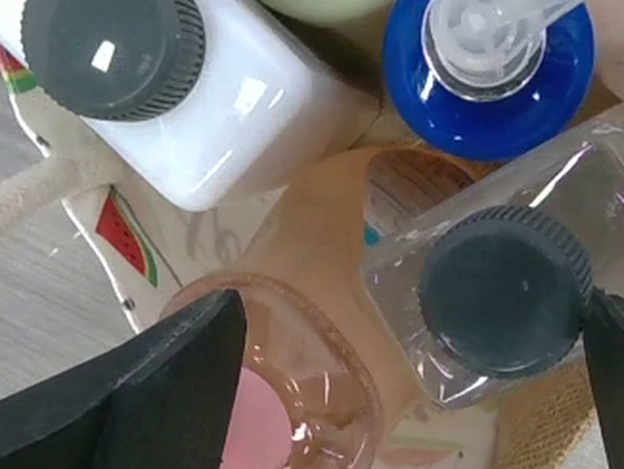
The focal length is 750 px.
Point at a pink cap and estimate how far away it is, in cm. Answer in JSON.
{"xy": [249, 445], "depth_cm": 15.4}
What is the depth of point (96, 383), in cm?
9.7
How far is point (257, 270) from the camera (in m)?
0.18
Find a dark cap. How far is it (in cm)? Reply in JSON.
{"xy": [156, 67], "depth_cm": 15.4}
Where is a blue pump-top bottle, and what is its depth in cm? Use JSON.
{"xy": [494, 48], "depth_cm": 16.4}
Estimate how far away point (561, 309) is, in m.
0.15
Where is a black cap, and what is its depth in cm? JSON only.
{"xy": [519, 272], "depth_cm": 15.2}
